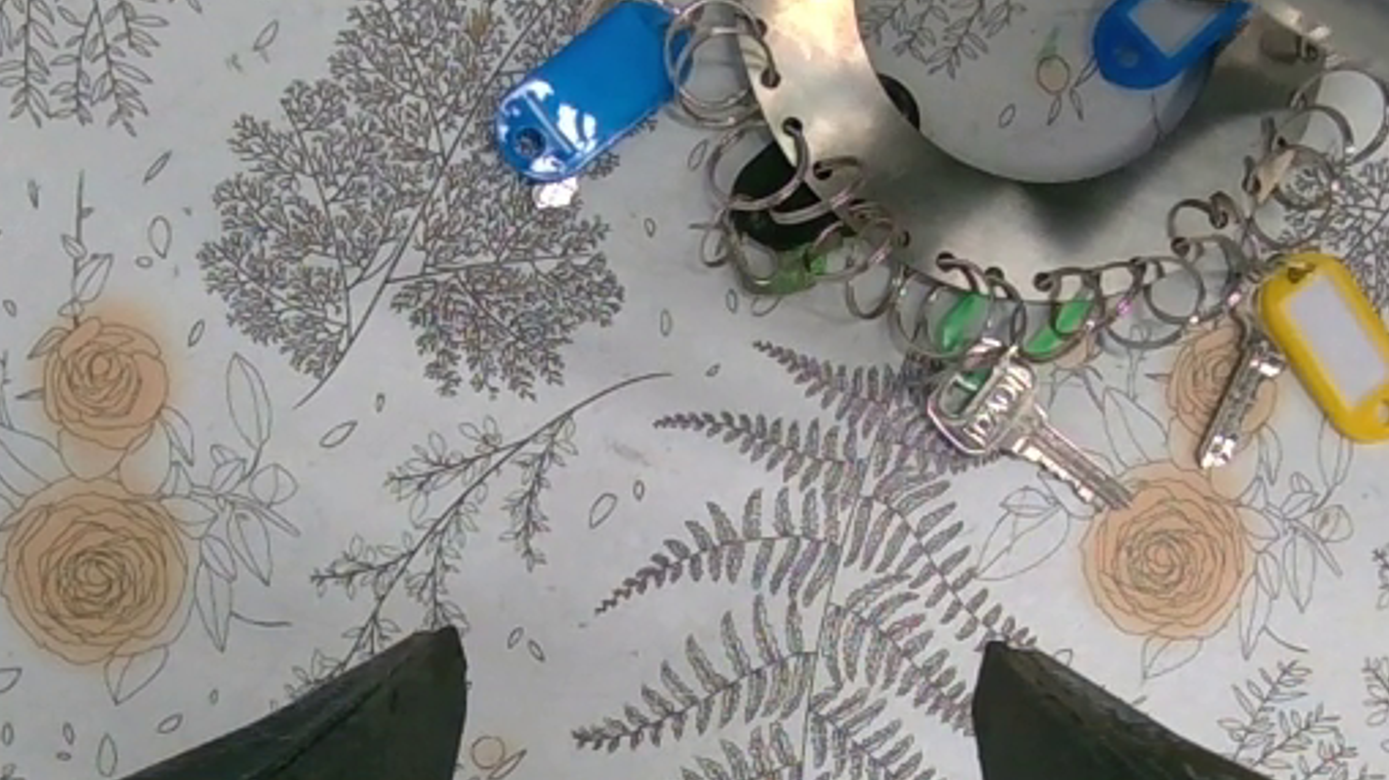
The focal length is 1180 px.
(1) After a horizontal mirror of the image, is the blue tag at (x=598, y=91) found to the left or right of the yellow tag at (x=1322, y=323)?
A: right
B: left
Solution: A
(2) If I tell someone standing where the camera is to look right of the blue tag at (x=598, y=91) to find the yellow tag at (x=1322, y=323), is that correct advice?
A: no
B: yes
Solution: B
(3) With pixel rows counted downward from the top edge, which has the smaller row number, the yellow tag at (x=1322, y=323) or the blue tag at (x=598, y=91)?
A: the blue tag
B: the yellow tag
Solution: A
